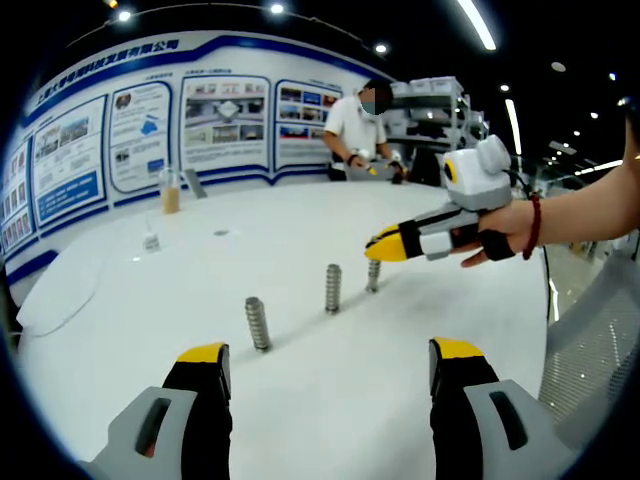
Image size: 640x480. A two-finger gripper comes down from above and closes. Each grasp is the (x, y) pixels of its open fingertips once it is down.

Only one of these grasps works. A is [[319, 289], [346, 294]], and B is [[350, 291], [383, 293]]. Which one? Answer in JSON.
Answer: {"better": "A", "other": "misses"}

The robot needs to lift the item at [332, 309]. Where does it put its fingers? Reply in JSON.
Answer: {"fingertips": [[316, 290], [349, 292]]}

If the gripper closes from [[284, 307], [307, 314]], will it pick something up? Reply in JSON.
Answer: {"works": false, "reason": "misses"}

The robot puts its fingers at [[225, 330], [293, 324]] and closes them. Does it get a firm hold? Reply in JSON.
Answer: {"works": true}

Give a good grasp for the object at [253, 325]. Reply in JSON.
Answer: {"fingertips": [[238, 331], [279, 323]]}

